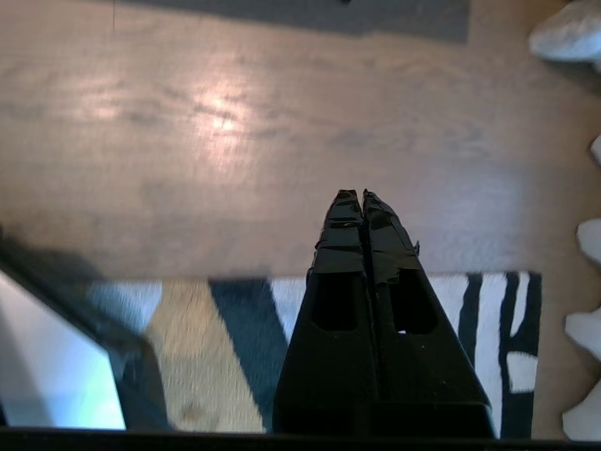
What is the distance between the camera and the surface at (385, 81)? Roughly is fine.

65 centimetres

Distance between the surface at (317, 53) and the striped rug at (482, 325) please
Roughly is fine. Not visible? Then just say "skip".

55 centimetres

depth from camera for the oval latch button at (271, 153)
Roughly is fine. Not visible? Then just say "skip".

skip

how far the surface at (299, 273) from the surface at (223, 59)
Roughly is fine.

34 centimetres

